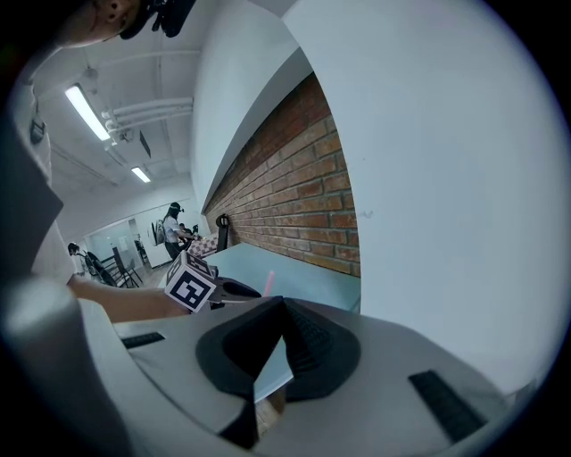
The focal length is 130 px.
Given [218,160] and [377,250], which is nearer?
[377,250]

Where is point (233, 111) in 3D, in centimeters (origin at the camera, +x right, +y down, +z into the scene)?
(-22.6, -49.9, 45.1)

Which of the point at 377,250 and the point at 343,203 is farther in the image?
the point at 343,203

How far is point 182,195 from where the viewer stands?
12.778ft

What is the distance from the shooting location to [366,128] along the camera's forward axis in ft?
0.41

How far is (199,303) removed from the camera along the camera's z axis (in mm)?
177

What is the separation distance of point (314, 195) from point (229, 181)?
943mm

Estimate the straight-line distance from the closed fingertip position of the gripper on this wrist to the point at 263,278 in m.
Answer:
0.52

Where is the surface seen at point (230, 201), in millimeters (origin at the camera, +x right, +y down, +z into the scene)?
(-542, -252, 1253)

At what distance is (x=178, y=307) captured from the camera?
0.629 ft

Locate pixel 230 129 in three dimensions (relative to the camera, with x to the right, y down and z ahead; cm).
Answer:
(-25.6, -45.1, 51.9)

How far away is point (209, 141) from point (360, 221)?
1.20 meters

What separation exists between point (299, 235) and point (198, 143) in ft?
5.55

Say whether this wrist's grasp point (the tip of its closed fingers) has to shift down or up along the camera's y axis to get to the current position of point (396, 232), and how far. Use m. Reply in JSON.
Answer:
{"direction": "up", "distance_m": 0.046}

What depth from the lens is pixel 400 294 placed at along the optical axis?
0.15 metres

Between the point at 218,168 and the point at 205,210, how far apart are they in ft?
9.88

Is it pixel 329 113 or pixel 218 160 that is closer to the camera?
pixel 329 113

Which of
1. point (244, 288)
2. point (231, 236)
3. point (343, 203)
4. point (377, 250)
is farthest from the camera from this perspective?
point (231, 236)

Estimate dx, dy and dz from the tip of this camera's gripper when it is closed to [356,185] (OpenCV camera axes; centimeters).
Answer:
(10.0, -10.8, 5.5)

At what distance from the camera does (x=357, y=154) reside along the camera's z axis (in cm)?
14.6

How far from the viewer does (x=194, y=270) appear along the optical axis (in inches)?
6.94

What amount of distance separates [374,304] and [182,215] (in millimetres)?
5305

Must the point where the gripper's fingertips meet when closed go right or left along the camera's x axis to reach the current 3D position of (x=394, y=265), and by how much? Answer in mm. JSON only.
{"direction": "right", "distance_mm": 152}

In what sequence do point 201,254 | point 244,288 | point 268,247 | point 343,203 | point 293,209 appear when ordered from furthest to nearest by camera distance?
point 201,254 → point 268,247 → point 293,209 → point 343,203 → point 244,288

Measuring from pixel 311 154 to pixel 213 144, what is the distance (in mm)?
794

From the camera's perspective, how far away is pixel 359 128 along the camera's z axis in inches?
5.10

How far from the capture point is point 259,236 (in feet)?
3.11
